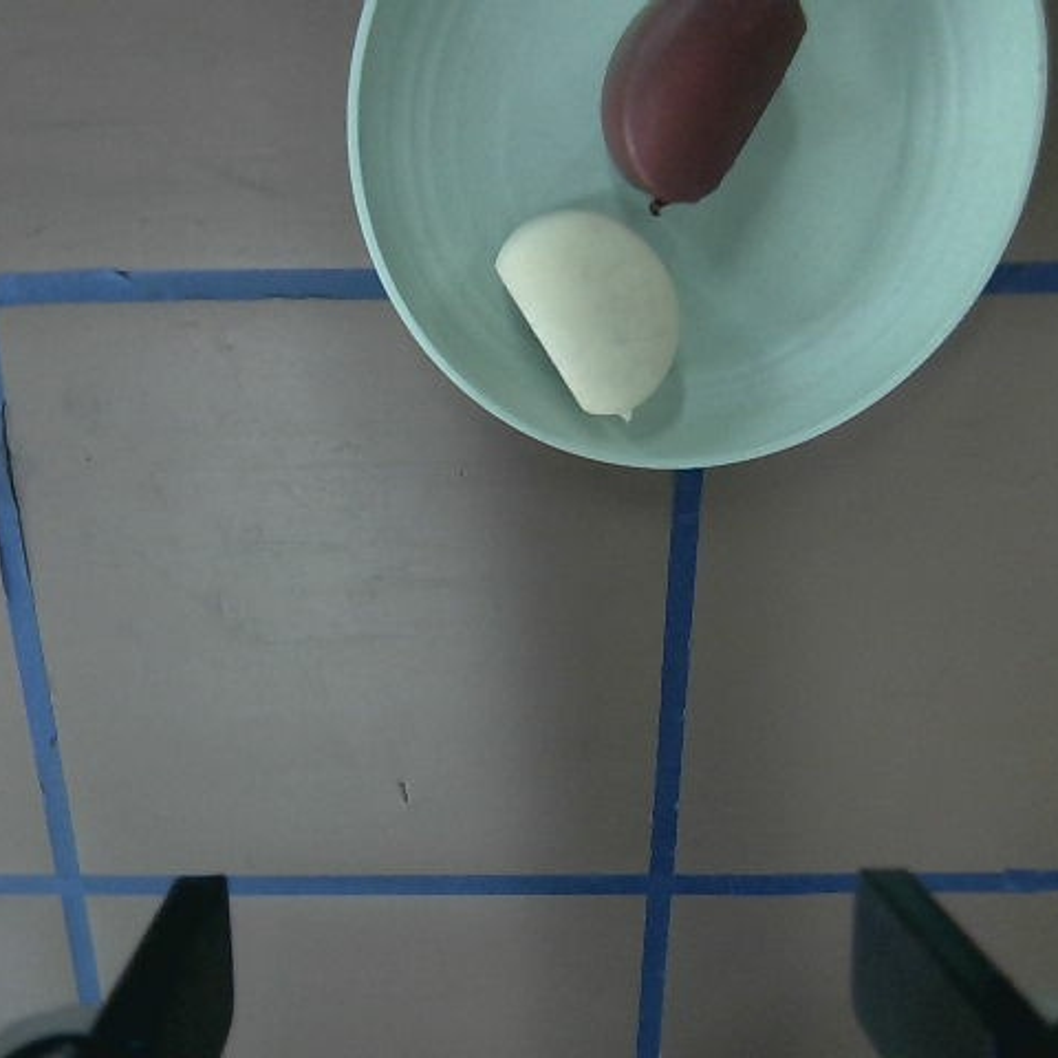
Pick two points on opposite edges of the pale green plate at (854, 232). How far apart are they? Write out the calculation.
Real span ≈ 18.8 cm
Edge pixels: (366, 233), (1010, 233)
Span in pixels = 1010 - 366 = 644 px
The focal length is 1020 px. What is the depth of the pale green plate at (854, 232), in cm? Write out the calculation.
Distance from the camera = focal length × real span / span in pixels = 1020 × 18.8 / 644 = 29.8 cm
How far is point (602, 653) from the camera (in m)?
0.377
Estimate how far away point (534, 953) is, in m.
0.425
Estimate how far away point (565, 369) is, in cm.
30.0
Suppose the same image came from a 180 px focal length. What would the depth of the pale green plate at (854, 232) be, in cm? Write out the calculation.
Distance from the camera = focal length × real span / span in pixels = 180 × 18.8 / 644 = 5.3 cm
